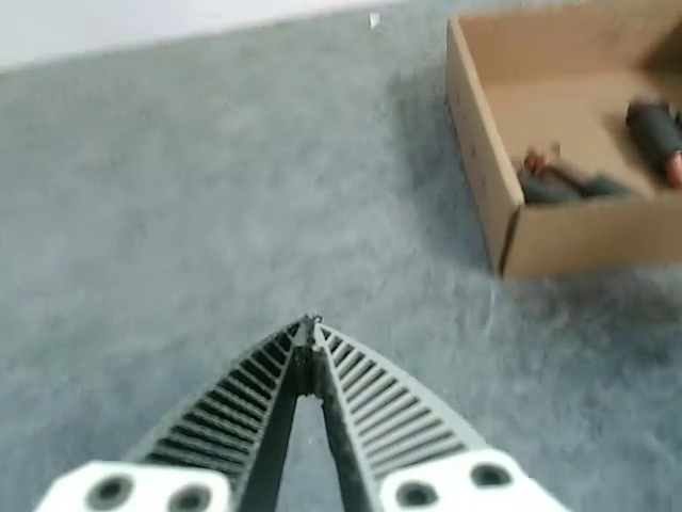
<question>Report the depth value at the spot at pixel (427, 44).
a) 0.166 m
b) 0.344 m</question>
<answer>b)</answer>
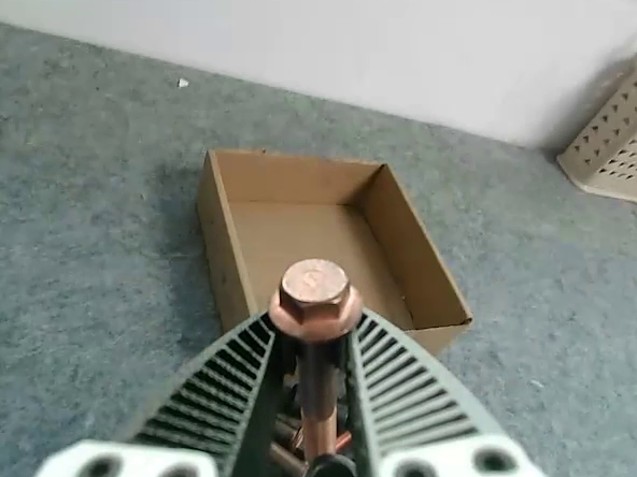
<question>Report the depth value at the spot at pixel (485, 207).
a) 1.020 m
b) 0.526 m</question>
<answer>b)</answer>
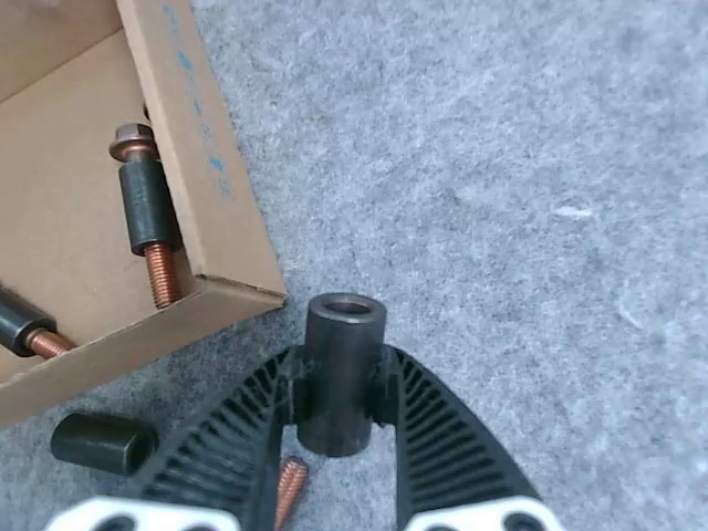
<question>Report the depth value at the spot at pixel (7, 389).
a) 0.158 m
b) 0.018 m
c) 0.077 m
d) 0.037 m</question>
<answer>a)</answer>
